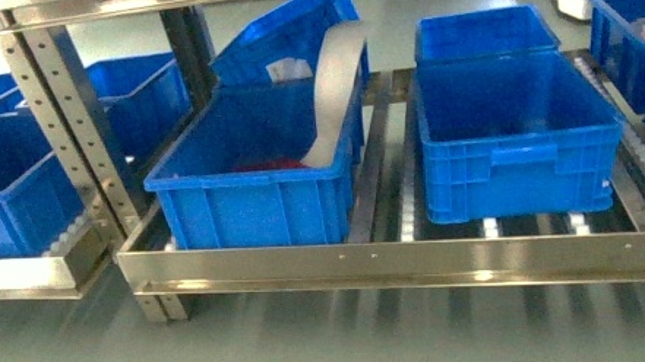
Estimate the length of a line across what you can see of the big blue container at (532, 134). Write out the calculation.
True size: about 31.3 cm
Edges: (423, 143), (620, 127)
Apparent size = sqrt((620 - 423)^2 + (143 - 127)^2) = 198 px
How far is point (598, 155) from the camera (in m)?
0.977
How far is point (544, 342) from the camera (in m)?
1.258
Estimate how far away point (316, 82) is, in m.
1.363
